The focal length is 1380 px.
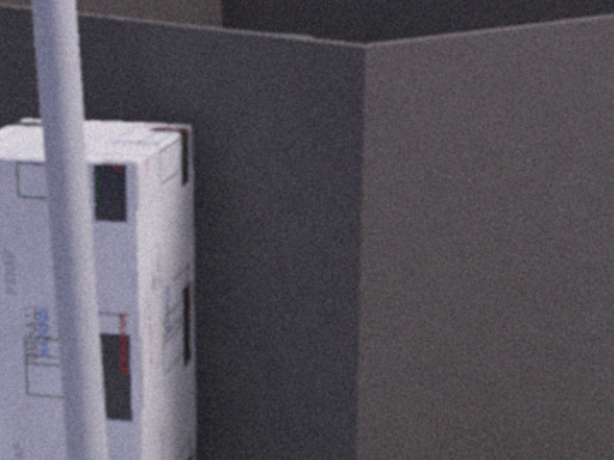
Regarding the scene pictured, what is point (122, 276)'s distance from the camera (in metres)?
0.467

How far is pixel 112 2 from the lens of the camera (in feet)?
2.870

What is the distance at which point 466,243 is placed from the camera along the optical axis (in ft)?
1.720

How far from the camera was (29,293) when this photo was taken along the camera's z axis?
475 mm

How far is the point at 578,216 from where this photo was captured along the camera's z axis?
1.894ft

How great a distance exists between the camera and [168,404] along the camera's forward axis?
1.685 ft

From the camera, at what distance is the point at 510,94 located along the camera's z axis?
52.7cm

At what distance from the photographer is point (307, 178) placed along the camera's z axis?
49.4cm

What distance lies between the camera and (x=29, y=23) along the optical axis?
0.597 metres
